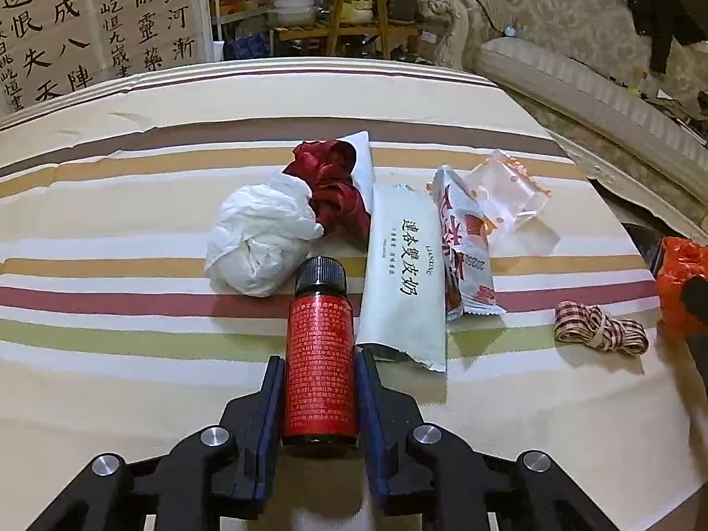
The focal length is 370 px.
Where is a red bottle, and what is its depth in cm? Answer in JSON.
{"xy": [319, 426], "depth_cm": 9.6}
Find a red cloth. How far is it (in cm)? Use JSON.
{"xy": [322, 163], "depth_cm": 16.5}
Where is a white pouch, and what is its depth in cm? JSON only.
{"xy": [402, 321], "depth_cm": 12.5}
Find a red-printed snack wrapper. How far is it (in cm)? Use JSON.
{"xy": [471, 294], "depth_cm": 13.2}
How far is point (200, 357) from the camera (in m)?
0.132
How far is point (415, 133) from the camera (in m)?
0.244
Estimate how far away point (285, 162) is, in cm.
21.4
